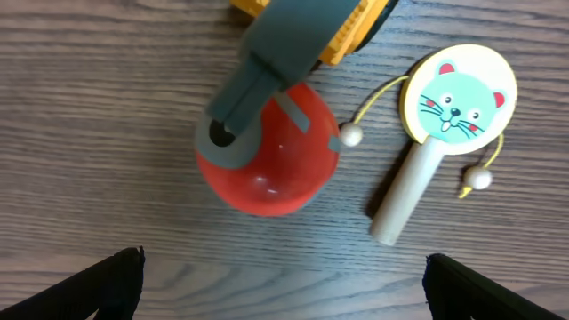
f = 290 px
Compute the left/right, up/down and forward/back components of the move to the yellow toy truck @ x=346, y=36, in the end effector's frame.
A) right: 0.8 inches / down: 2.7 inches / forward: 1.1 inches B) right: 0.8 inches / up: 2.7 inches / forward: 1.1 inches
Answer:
B)
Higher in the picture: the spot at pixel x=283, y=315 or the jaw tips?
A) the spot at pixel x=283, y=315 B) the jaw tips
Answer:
B)
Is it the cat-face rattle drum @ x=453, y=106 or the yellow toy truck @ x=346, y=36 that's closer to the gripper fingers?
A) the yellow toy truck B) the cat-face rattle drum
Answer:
A)
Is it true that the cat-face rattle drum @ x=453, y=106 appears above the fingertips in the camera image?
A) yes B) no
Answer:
A)
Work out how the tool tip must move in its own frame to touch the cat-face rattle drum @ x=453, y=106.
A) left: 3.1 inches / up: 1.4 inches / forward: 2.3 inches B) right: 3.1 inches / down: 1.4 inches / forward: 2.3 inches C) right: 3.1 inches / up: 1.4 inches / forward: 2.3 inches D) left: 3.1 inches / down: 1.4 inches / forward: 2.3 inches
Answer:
C)
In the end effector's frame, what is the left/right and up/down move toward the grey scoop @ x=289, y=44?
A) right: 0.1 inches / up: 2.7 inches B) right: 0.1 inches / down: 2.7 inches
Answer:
A)
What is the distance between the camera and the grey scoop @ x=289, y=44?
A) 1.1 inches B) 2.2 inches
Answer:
B)
